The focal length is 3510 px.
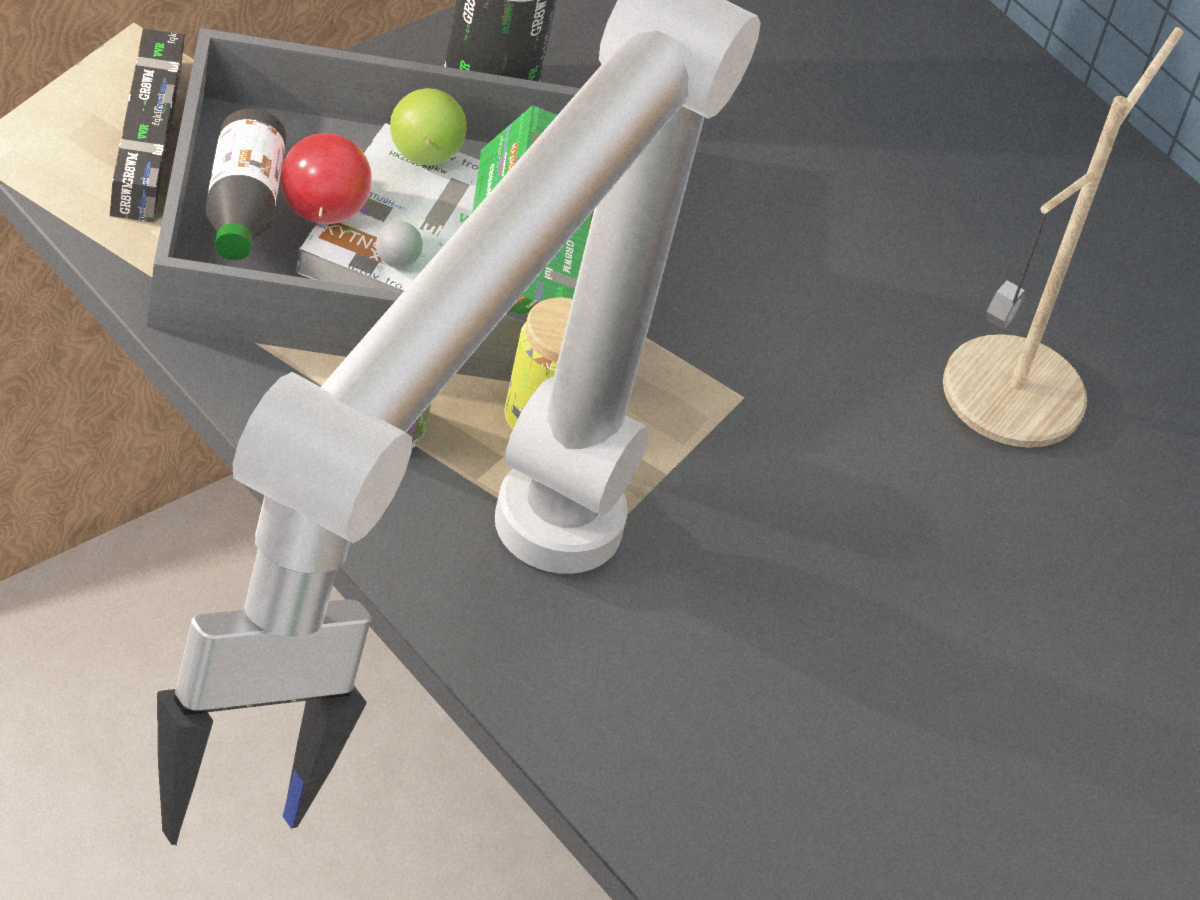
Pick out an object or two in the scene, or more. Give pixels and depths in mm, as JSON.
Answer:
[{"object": "bottle", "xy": [245, 180], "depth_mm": 2941}, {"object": "ball", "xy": [399, 244], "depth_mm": 2971}]

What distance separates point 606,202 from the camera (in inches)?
102.22

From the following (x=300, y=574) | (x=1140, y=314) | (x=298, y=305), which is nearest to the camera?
(x=300, y=574)

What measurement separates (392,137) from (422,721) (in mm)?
1026

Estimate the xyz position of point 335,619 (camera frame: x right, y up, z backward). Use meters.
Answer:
(-0.177, -0.113, -2.351)

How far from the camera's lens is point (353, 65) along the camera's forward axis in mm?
3110

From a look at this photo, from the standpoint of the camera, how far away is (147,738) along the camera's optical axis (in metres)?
3.838

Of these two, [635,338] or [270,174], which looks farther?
[270,174]

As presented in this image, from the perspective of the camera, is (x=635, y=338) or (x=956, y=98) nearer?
(x=635, y=338)

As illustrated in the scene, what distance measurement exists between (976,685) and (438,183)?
2.167ft

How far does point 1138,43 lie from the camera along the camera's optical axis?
3.290 metres

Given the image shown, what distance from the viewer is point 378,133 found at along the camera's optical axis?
3108 millimetres

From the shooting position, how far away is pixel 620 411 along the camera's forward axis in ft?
9.012

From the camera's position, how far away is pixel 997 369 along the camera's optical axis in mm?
3065

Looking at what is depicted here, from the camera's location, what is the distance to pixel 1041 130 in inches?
130.40

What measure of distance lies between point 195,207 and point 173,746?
826mm

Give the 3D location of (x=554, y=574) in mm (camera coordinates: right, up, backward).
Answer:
(-37, -101, -2841)

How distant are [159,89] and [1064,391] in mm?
835
